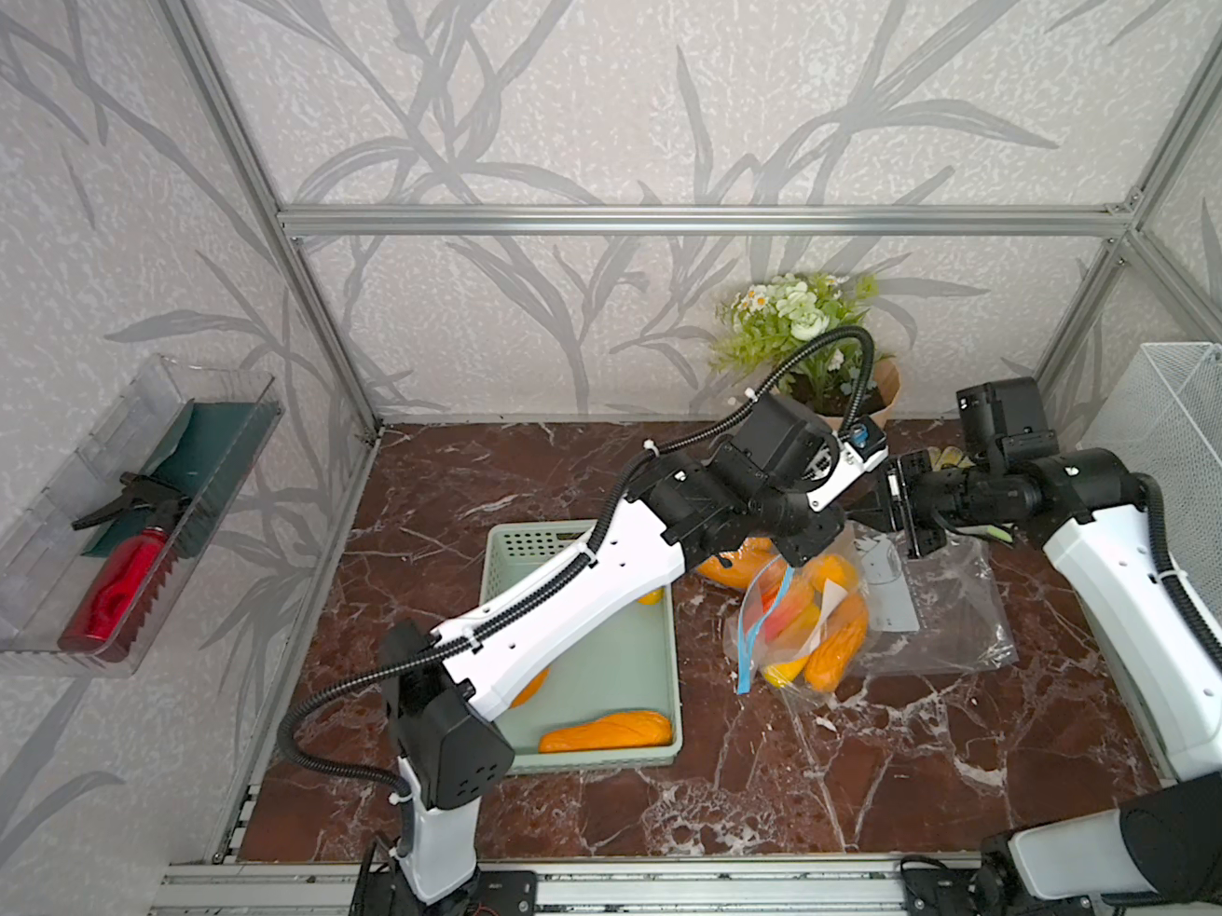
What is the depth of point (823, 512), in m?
0.638
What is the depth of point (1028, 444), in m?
0.579
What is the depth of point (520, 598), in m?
0.476
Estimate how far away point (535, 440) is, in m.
1.201
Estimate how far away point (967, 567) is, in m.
1.027
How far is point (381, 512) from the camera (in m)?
1.105
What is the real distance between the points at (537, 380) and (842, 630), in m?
0.666
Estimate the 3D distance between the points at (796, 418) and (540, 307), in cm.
67.8
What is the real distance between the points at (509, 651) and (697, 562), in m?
0.156
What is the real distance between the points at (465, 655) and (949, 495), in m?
0.442
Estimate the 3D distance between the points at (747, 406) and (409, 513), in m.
0.736
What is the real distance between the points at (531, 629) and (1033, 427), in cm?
44.3
